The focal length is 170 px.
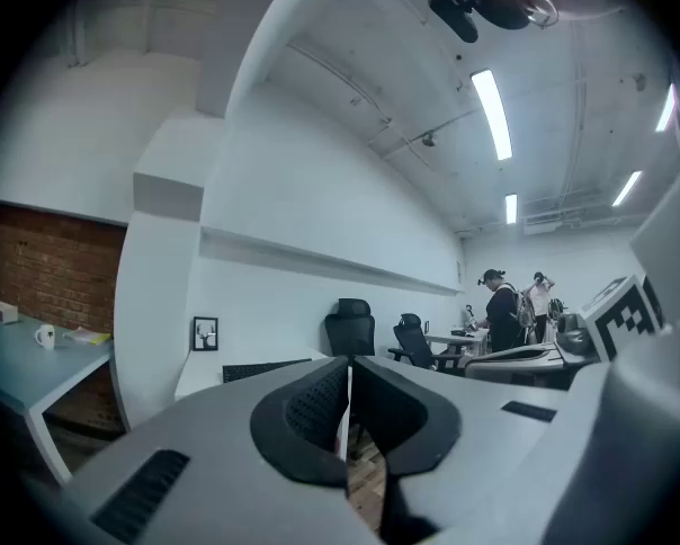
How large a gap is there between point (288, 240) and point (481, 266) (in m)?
5.773

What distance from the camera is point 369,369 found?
0.281ft

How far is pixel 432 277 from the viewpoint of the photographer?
2.782 m

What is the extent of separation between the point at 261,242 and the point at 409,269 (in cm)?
187.1

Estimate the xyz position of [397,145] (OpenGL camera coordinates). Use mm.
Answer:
(753, 1689, -1870)

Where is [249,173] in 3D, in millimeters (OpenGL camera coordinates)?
(-618, 664, -986)

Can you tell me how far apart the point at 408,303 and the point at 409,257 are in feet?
2.312

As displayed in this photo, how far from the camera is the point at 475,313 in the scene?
4300 millimetres

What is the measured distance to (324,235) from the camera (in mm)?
1349

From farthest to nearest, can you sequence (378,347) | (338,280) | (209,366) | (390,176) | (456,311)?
(456,311) > (390,176) > (378,347) > (338,280) > (209,366)

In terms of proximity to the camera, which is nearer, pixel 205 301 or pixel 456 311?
pixel 205 301

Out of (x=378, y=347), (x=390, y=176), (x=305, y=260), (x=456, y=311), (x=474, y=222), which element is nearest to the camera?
(x=305, y=260)

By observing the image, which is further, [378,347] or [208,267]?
[378,347]

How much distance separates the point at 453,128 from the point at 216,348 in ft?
10.564

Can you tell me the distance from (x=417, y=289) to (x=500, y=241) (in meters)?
3.989

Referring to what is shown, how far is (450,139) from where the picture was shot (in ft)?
5.476

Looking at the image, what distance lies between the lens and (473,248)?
461.3 cm

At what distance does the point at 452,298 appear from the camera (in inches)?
159.14

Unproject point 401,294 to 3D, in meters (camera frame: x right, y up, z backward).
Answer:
(0.871, -0.314, -2.312)

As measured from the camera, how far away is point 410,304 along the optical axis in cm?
245.8

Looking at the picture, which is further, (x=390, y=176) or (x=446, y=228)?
(x=446, y=228)

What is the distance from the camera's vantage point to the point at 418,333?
5.539 ft

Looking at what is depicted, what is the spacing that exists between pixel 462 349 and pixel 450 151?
2662 millimetres
